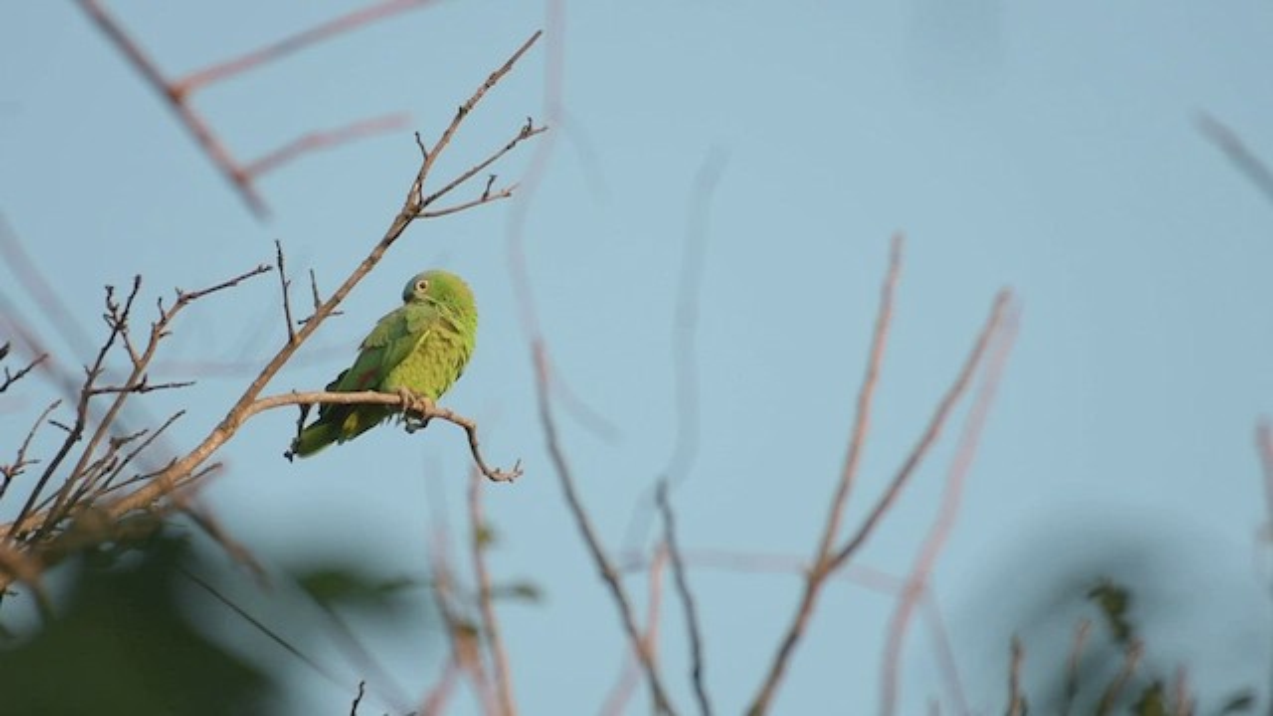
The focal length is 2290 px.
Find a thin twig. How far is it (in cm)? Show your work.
Location: (309, 327)
Opposite edges: (118, 514), (536, 36)
Size in the image = √((536 − 118)² + (514 − 36)²) = 635 px
Physical size ≈ 82.0 cm
Depth = focal length × physical size ÷ size in the image = 2290 × 82.0 ÷ 635 = 295.7 cm
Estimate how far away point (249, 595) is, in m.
2.07
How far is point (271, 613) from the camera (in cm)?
207.0
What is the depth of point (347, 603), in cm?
206.8
